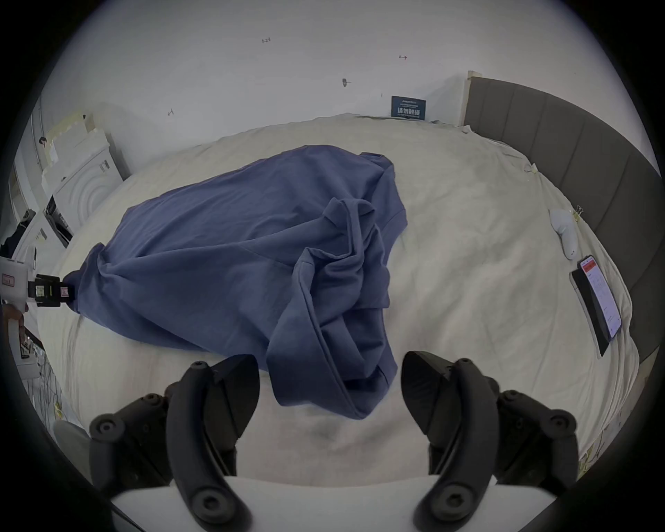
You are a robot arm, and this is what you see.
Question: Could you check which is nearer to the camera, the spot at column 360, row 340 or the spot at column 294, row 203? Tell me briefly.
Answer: The spot at column 360, row 340.

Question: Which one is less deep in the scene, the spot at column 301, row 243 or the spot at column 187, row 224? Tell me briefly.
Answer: The spot at column 301, row 243 is closest.

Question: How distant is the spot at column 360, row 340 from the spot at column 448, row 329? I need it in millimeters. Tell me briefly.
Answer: Close to 93 millimeters.

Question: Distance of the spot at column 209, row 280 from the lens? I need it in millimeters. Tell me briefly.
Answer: 142 millimeters.

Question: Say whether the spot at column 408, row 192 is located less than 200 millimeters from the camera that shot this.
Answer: nope

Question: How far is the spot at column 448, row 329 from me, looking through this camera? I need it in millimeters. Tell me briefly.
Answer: That's 146 millimeters.

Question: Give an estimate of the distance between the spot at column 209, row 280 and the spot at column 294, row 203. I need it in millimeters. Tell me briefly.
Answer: Approximately 109 millimeters.

